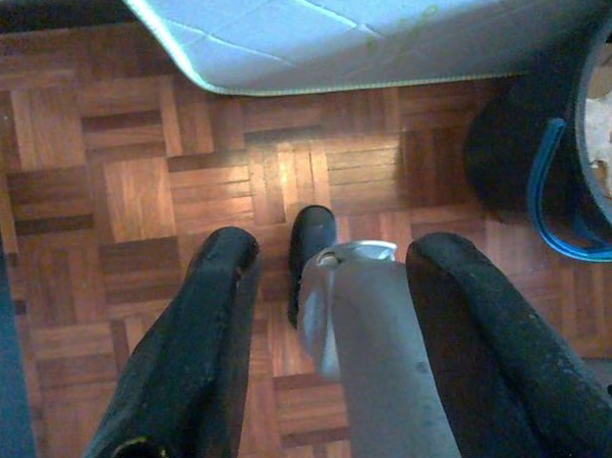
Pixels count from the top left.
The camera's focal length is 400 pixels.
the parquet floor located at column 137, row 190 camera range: 63.0 centimeters.
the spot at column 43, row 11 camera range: 58.5 centimeters.
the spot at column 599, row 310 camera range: 67.6 centimeters.
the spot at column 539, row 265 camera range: 66.6 centimeters.
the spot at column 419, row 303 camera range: 9.7 centimeters.
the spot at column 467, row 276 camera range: 7.4 centimeters.
